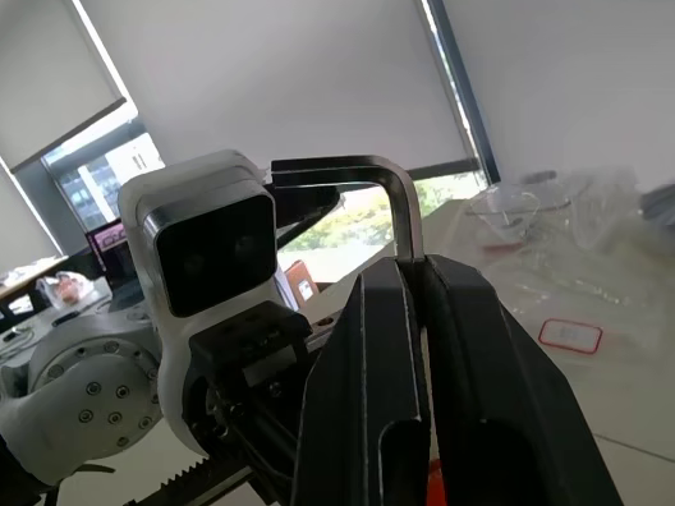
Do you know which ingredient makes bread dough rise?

Yeast.

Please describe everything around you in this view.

Black gripper jaws in front of me hold a bent metal hex key, and a white and grey robot arm with a dark-faced module is on the left. Clear plastic bags and a red-outlined label lie on the pale surface to the right. Behind them, large windows with mostly lowered blinds let in daylight, with greenery and a building visible outside.

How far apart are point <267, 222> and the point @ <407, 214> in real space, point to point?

~3.2 in

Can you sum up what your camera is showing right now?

A black gripper is holding an L-shaped metal hex key above a pale table, with a white robot arm beside it and windows behind.

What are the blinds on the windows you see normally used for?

They are used to block or reduce sunlight and give privacy.

